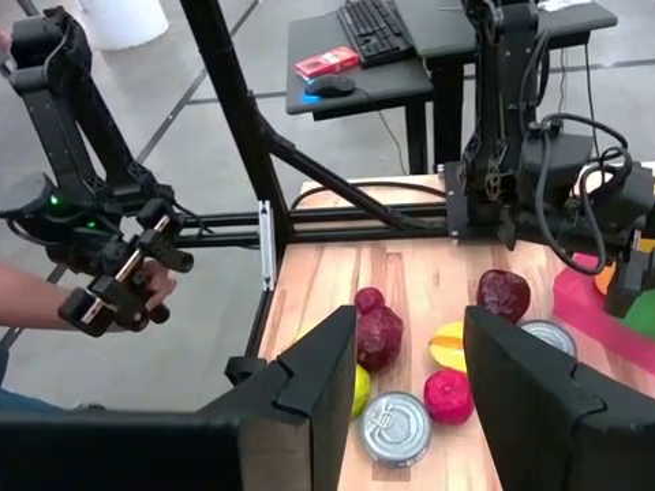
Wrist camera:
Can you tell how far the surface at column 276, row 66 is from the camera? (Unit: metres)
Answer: 3.450 metres
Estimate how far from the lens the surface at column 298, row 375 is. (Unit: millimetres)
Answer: 69 millimetres
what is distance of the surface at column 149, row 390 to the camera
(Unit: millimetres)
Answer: 1673 millimetres
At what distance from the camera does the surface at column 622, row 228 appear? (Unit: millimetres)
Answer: 428 millimetres
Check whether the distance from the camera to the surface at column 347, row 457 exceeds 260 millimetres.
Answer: yes
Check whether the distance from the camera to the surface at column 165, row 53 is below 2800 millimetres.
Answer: no
